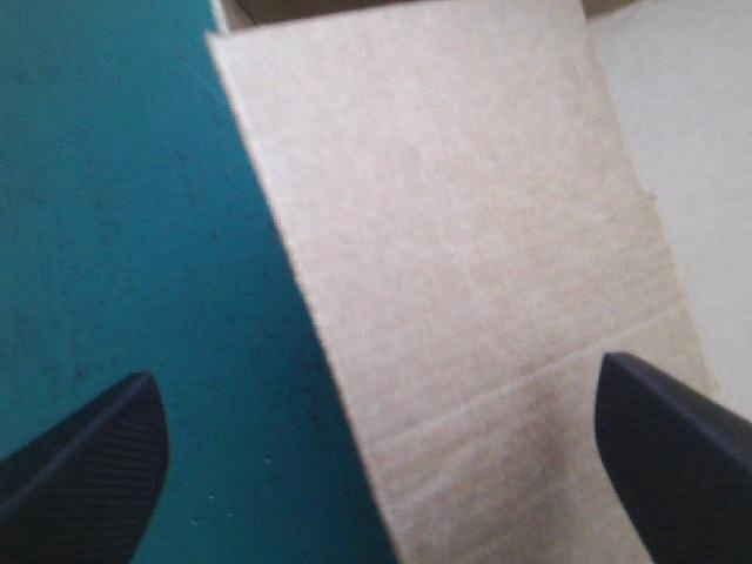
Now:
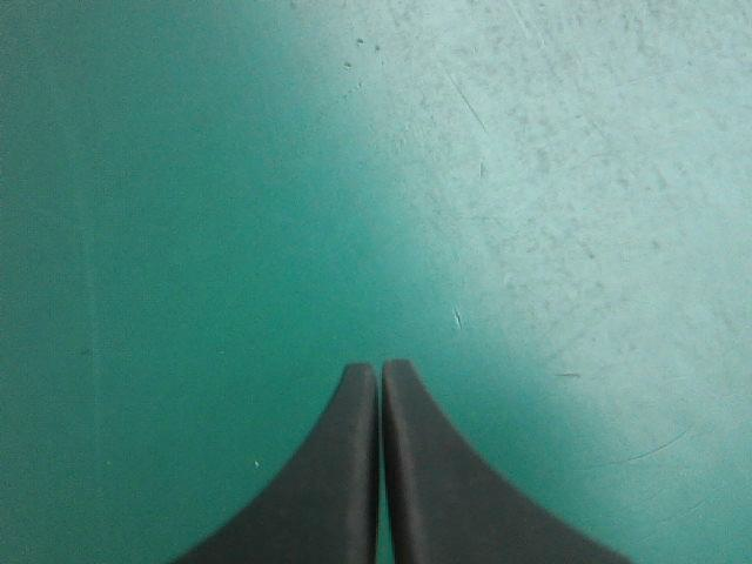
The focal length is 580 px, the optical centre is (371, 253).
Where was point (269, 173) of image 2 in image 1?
out of view
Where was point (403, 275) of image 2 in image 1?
out of view
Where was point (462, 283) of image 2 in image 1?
out of view
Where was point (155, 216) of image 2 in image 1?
out of view
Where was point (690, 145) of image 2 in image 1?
out of view
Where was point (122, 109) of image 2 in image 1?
out of view
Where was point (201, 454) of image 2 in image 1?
out of view
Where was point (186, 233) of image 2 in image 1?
out of view
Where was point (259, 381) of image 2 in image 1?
out of view
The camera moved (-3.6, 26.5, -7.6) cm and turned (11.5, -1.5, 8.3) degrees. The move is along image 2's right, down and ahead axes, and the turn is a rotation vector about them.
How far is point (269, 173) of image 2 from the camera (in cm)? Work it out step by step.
Match in image 1: out of view, so can't triangulate
Depth by eye ~ 29.4 cm
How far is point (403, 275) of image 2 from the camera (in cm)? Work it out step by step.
Match in image 1: out of view, so can't triangulate
Depth by eye ~ 26.8 cm
